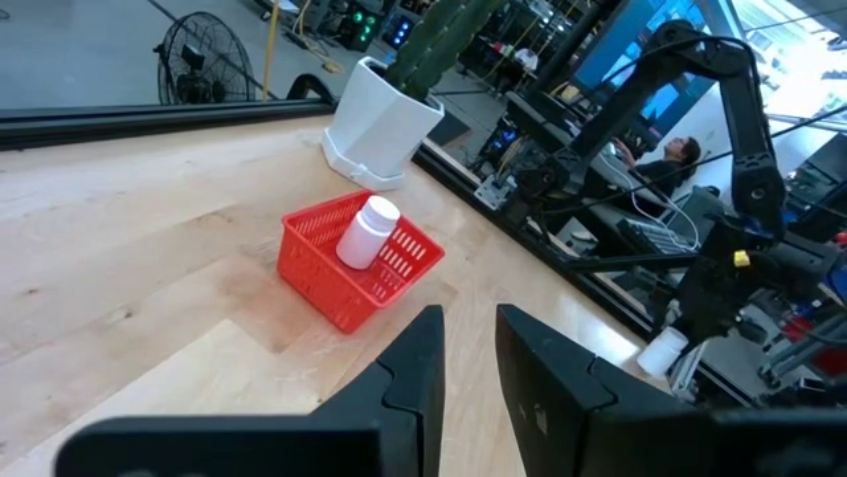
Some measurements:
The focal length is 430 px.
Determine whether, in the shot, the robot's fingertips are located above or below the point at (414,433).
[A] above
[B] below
A
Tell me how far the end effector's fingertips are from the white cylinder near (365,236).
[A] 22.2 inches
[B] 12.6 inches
B
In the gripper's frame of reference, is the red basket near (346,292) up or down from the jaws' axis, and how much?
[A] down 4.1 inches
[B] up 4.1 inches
A
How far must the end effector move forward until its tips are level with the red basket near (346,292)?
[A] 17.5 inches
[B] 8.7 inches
B
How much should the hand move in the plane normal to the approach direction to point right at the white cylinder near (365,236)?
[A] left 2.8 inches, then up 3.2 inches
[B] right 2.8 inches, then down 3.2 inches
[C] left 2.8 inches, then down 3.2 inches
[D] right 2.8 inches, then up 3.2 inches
C
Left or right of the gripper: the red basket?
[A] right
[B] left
B
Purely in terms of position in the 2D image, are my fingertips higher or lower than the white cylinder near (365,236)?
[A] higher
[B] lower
B
